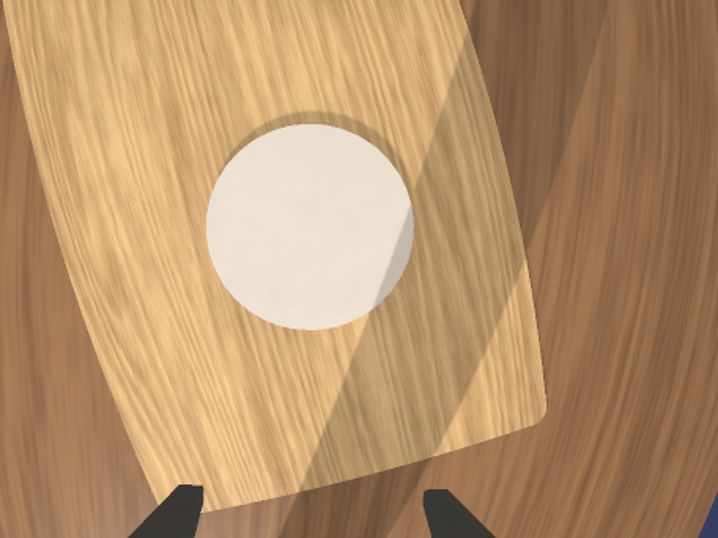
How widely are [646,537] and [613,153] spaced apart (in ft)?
0.91

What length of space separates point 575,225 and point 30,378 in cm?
32.1

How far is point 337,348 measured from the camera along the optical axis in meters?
0.27

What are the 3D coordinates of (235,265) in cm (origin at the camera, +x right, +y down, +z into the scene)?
(-6.1, -0.2, 25.0)

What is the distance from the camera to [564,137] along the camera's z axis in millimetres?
268

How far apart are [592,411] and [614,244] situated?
0.335 feet

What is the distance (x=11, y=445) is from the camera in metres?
0.25

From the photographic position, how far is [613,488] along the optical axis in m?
0.30

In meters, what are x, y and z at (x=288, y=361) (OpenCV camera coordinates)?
(-0.036, 0.048, 0.264)

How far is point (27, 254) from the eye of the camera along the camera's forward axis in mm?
240

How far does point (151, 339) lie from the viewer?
253mm

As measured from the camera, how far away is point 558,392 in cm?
28.8

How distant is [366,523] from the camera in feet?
0.93
